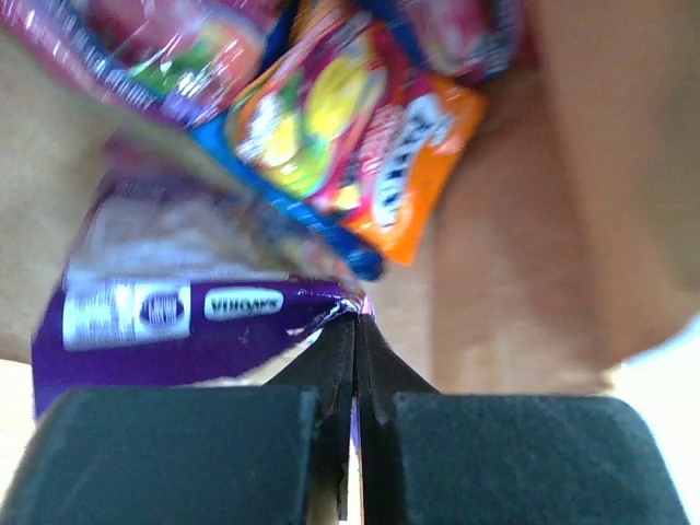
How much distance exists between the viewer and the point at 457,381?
0.27 m

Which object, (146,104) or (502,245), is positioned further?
(502,245)

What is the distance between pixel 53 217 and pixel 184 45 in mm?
100

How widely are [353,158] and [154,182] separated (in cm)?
11.3

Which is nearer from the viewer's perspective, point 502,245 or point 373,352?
point 373,352

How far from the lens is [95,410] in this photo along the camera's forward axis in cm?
3.4

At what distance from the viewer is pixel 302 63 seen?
228 mm

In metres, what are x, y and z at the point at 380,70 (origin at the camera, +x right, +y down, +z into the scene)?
(0.014, -0.117, 0.254)

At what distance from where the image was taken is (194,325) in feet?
0.40

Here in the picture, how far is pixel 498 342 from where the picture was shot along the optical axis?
0.839 ft

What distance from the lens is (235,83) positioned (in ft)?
0.72

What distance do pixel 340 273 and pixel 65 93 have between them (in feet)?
0.58

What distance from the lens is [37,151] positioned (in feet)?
0.60

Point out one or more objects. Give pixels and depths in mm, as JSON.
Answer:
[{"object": "purple packet", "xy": [176, 329], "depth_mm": 121}, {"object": "orange-red packet", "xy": [361, 143], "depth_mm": 261}]

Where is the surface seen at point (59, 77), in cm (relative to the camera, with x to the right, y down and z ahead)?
(-13.2, -8.4, 18.8)

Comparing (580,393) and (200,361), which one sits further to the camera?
(580,393)

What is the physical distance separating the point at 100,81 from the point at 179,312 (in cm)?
14.2

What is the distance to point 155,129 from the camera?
0.22 meters
